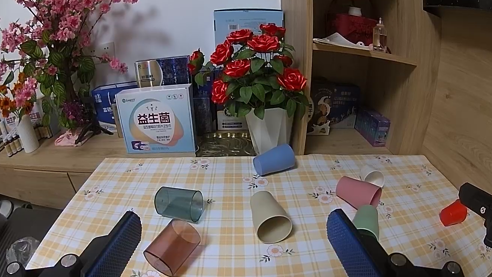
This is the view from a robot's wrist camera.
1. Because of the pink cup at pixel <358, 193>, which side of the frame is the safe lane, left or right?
left
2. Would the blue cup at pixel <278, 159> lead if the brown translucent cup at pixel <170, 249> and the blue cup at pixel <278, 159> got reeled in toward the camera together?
no
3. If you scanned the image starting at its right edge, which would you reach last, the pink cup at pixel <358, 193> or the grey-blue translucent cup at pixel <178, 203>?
the grey-blue translucent cup
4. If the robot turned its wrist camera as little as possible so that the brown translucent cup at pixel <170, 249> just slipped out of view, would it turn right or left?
right
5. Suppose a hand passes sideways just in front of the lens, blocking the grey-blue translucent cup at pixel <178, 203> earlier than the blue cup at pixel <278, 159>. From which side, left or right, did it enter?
left
